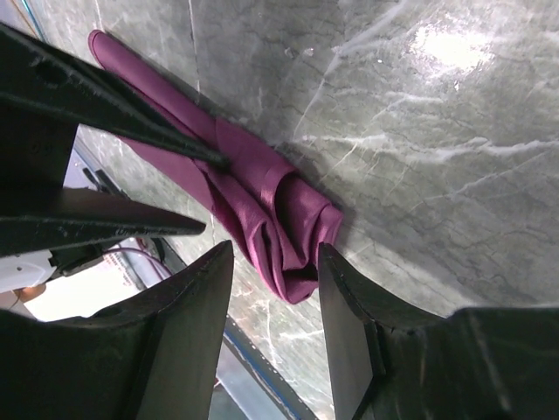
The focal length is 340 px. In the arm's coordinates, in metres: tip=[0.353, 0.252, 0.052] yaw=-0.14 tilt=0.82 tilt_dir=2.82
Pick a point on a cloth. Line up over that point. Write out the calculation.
Cloth: pixel (278, 219)
Where the gripper would land: (311, 224)
Gap right in the image ≈ -0.017 m
Gap up in the image ≈ -0.005 m
Image right, in the arm's axes = (cos(yaw), sin(yaw)) = (cos(-0.14), sin(-0.14)) = (0.990, -0.140)
Image up, in the arm's axes = (-sin(yaw), cos(yaw)) = (0.140, 0.990)
Move = gap right × image right + gap up × image up = -0.017 × (0.990, -0.140) + (-0.005) × (0.140, 0.990) = (-0.018, -0.003) m
Goal = tip + move = (0.353, 0.252) + (-0.018, -0.003) = (0.335, 0.249) m
Distance to move = √((-0.018)² + (-0.003)²) = 0.018 m
Lined up before the move (within 0.02 m)? 0.018 < 0.02, so yes
